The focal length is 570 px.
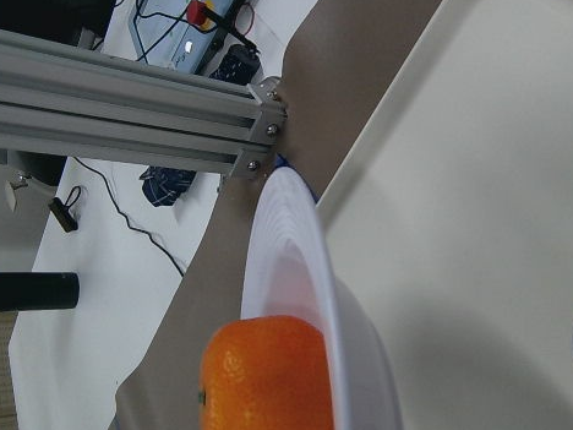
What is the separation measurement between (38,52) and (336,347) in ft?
0.850

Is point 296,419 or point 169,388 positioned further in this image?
point 169,388

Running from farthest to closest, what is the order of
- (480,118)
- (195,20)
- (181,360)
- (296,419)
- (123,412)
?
(195,20) > (123,412) > (181,360) > (480,118) > (296,419)

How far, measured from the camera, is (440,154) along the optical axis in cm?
30.6

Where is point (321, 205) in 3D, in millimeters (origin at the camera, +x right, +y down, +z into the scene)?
(23, -6, 371)

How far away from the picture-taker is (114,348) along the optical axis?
943 mm

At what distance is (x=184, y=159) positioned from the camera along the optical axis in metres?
0.406

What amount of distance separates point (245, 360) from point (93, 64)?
0.224 metres

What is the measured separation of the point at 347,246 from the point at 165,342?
10.59 inches

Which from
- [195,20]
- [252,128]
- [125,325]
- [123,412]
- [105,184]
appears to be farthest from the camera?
[105,184]

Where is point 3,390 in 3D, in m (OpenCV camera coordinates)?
(-0.983, 0.607, 2.000)

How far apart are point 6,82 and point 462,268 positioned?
26.8cm

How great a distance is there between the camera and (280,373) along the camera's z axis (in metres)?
0.192

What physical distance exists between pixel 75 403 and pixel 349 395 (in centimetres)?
105.5

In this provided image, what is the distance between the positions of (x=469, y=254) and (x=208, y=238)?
0.873ft

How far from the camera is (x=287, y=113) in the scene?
1.360ft

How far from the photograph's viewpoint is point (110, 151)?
0.374m

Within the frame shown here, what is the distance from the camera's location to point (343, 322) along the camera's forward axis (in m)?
0.187

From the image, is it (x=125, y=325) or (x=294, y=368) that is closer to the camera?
(x=294, y=368)

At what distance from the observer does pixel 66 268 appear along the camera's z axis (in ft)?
3.843

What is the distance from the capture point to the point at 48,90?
331 mm

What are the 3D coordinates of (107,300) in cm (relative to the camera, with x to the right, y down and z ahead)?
(-30.7, 14.7, 98.1)

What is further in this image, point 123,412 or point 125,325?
point 125,325
